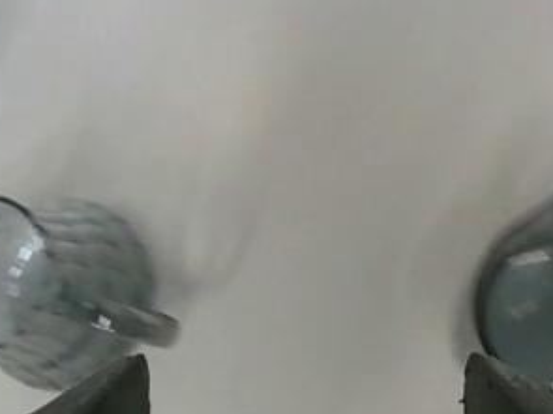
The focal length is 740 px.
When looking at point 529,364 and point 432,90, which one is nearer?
point 529,364

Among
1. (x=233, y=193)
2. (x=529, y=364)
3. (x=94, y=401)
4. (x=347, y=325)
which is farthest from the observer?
(x=233, y=193)

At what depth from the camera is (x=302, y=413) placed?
38.8 centimetres

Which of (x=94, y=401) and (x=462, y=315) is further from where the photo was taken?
(x=462, y=315)

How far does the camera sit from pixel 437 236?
1.291ft

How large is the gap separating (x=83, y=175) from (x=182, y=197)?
0.07m

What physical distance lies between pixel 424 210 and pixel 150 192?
160mm

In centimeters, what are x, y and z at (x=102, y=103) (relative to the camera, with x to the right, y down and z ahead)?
(-10.8, -6.3, 46.4)

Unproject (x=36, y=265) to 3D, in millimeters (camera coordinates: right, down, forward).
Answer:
(-112, 27, 346)

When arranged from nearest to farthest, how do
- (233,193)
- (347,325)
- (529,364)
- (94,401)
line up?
(94,401)
(529,364)
(347,325)
(233,193)

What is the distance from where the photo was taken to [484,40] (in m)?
0.41

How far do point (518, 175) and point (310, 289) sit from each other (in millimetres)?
127

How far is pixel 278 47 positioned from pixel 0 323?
8.69 inches

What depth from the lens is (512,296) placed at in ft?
1.22

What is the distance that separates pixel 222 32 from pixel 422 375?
23.4cm

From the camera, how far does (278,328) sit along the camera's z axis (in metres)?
0.40

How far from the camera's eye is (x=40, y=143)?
18.43 inches

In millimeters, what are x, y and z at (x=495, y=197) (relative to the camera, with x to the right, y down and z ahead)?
(116, -6, 391)

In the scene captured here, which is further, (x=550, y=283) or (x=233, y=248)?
(x=233, y=248)

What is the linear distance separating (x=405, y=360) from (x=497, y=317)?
2.07 inches

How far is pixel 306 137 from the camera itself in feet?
1.40

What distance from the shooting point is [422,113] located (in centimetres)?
41.3

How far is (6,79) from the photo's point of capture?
486 mm
